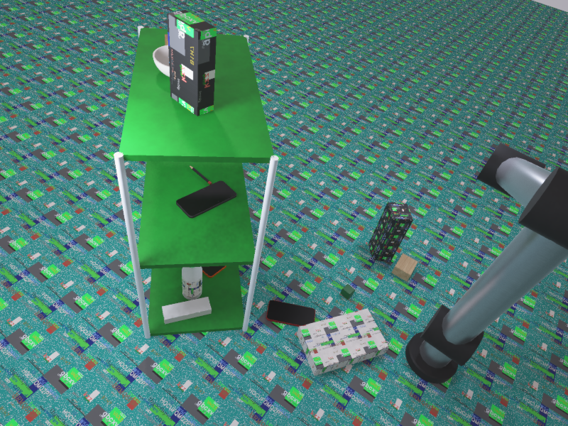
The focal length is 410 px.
Question: Compared with the block at (x=186, y=309), is the box at (x=192, y=61) farther from the camera? (Y/N)
Answer: N

Question: Give the depth of the surface at (x=219, y=226) relative to the camera. In mm, please. Tell me briefly.
Answer: 1015 mm from the camera.

Question: What depth does the camera see the surface at (x=340, y=366) at? In mm, please. Tell me briefly.
Answer: 1137 mm.

Question: In three-dimensional space, how far apart are the surface at (x=473, y=176) and the block at (x=186, y=309)? In mm, please. Tell me briefly.
Answer: Best guess: 1423 mm.

Question: Depth-wise, how much farther is the surface at (x=188, y=322) than the surface at (x=565, y=218)? In mm, please. Tell me briefly.
Answer: The surface at (x=188, y=322) is 524 mm farther back.

Question: Work out how far the surface at (x=473, y=176) is from the camera's viewpoint. In mm, please. Tell me briefly.
Answer: Around 1889 mm.

Question: Depth of the surface at (x=160, y=76) from the viewer? In mm, please. Tell me briefly.
Answer: It's roughly 881 mm from the lens.

Question: Guess how far the surface at (x=376, y=339) is from the lens. In mm, please. Tell me briefly.
Answer: Looks like 1177 mm.

